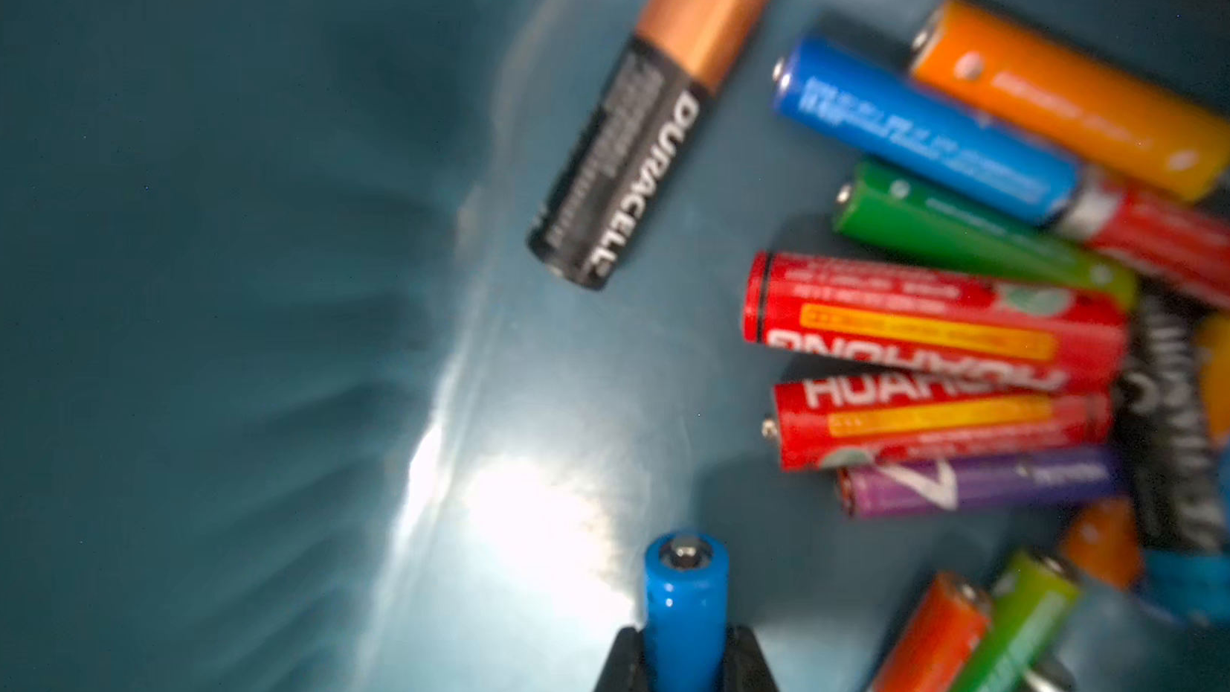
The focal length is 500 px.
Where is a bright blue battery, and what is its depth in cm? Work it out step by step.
Pixel: (686, 581)
Endpoints: (651, 675), (719, 675)
Size in the image = 719 - 651 = 68 px
True size ≈ 1.1 cm
Distance from the camera = focal length * true size / size in the image = 500 * 1.1 / 68 = 8.1 cm
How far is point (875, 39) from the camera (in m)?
0.074
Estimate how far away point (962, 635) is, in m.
0.089
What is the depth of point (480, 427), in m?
0.095
